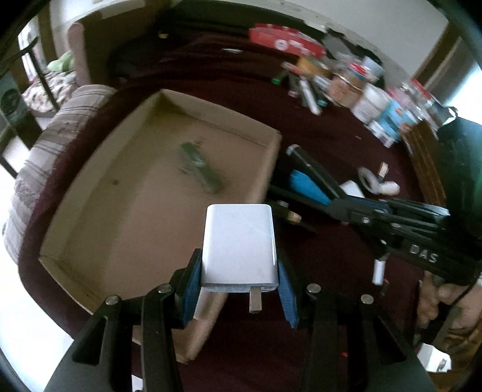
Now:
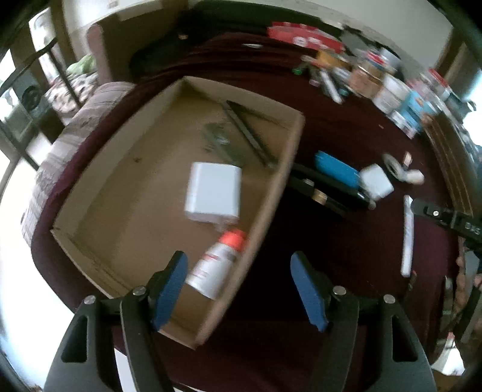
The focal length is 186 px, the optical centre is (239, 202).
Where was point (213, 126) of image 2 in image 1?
[190, 146]
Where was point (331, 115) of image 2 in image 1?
[309, 127]
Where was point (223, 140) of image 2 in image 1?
[199, 162]
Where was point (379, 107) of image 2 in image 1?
[358, 117]
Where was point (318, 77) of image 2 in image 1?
[297, 87]
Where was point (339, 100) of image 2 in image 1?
[317, 111]
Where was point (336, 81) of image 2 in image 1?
[316, 90]
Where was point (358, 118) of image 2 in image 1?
[335, 130]
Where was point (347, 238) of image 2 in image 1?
[320, 254]
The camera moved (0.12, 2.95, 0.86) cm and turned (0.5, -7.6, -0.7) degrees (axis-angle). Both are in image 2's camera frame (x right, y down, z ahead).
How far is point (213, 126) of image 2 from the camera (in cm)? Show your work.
In image 1: (190, 146)
Lens distortion: too large to triangulate
Depth ≈ 24.5 cm
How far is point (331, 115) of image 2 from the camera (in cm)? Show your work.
In image 1: (309, 127)
Lens distortion: too large to triangulate
Depth ≈ 30.9 cm
